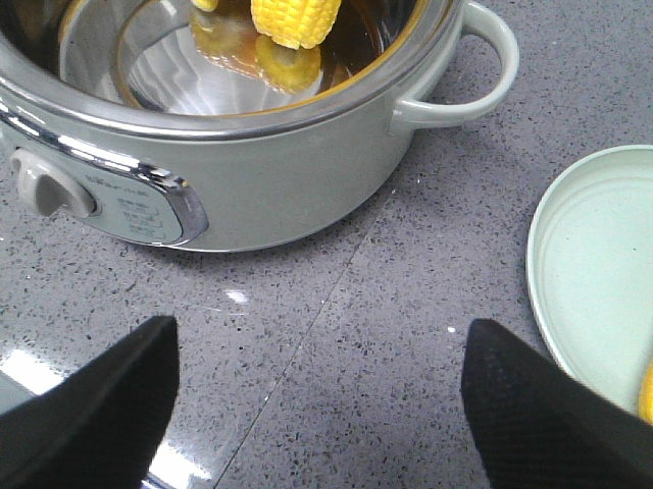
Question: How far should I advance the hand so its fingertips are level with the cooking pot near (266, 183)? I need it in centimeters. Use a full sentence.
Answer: Projected onto the approach axis, the distance from the fingertips to the cooking pot near (266, 183) comes to 11.2 centimeters.

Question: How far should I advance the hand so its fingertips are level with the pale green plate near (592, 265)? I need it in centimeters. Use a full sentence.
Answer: Projected onto the approach axis, the distance from the fingertips to the pale green plate near (592, 265) comes to 19.2 centimeters.

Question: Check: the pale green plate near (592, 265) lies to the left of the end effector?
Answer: No.

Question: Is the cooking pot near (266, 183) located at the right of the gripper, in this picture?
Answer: No.

